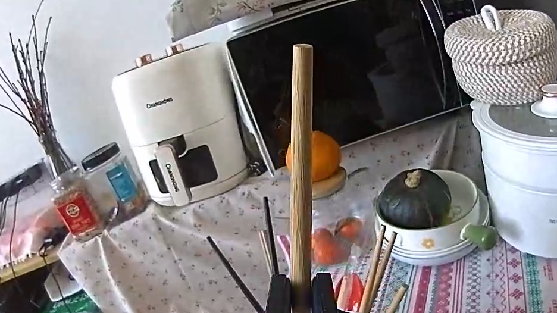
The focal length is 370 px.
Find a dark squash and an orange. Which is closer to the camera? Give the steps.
Dark squash: pixel (414, 200), depth ≈ 46.5 cm
Orange: pixel (325, 150), depth ≈ 51.2 cm
Compare the depths: 46.5 < 51.2
Closer: dark squash
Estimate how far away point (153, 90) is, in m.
0.603
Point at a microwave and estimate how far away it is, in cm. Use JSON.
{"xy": [381, 61], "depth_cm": 58.3}
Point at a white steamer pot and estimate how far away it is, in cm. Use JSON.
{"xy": [553, 152], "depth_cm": 31.8}
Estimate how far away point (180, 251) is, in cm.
72.2
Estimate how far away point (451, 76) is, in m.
0.599
